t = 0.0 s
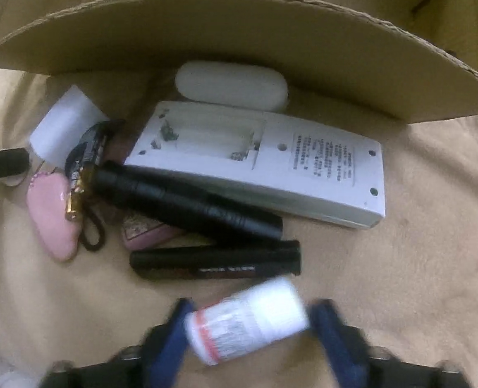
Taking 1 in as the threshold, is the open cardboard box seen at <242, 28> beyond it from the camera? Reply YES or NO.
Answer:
YES.
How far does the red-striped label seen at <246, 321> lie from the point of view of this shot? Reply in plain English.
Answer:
3.5 in from the camera.
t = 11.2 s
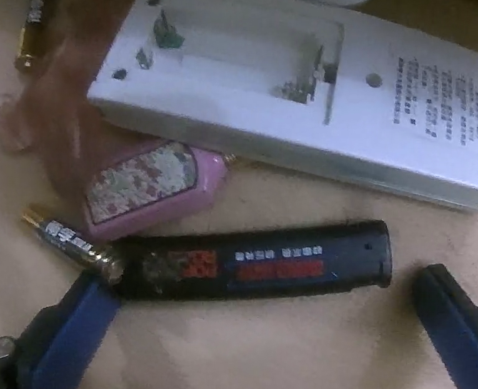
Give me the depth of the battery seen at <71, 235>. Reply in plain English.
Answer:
It's 4.3 in away.
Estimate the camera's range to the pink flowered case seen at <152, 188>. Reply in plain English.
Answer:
Its depth is about 4.2 in.
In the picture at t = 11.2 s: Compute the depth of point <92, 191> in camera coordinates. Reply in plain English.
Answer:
4.3 in or so.
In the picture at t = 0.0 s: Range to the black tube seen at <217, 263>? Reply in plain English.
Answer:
Somewhere near 4.3 in.
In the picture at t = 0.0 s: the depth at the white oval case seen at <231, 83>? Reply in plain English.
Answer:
The white oval case seen at <231, 83> sits about 4.3 in away.
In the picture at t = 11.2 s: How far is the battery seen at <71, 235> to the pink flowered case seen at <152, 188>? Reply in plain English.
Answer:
Straight line: 1.2 in.
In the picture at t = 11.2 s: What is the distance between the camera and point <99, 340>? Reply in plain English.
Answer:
Its depth is about 3.9 in.
